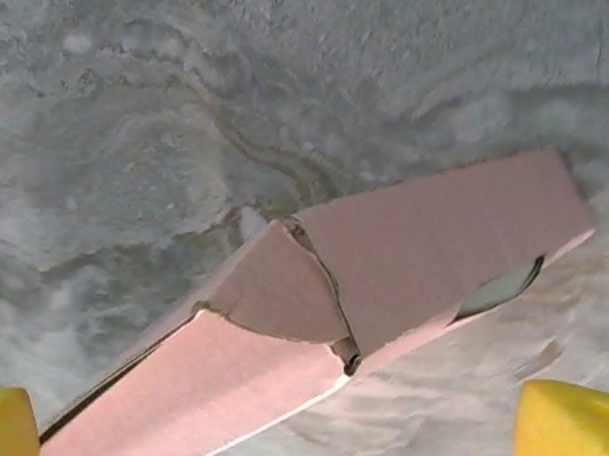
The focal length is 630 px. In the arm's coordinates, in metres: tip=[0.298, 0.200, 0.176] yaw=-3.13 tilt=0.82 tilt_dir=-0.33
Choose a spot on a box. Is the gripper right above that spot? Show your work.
Box: pixel (347, 284)
Going straight down, the gripper lands at: (446, 316)
Error right in the picture: about -0.012 m
Error up in the picture: about 0.009 m
Picture right, in the arm's axes = (cos(yaw), sin(yaw)) = (cos(-3.13), sin(-3.13)) = (-1.000, -0.012)
Picture up, in the arm's axes = (-sin(yaw), cos(yaw)) = (0.012, -1.000)
Move = error right * picture right + error up * picture up = -0.012 * (-1.000, -0.012) + 0.009 * (0.012, -1.000) = (0.012, -0.009) m
New position = tip + move = (0.298, 0.200) + (0.012, -0.009) = (0.310, 0.191) m
Length of the move = sqrt(0.012^2 + (-0.009)^2) = 0.015 m
Lined up (within 0.02 m)? 0.015 < 0.02, so yes
